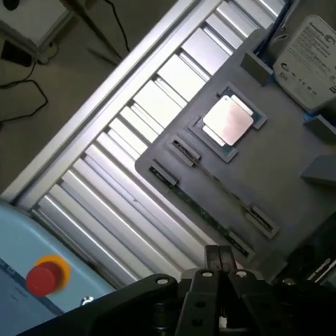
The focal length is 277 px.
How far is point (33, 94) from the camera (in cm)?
116.0
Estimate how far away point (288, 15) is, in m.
0.198
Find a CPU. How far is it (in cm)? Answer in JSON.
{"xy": [229, 119], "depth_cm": 28.5}
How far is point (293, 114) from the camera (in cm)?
29.8
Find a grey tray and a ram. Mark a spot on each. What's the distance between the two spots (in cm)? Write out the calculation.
Grey tray: pixel (281, 140), depth ≈ 29.9 cm
Ram: pixel (202, 211), depth ≈ 30.1 cm
Gap in the image plane ≈ 11.6 cm
Depth gap = 30.1 − 29.9 = 0.2 cm
Straight-line distance = √(gap in the image plane² + depth gap²) = √(11.6² + 0.2²) = 11.6 cm
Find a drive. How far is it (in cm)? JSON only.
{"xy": [320, 59], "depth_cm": 20.9}
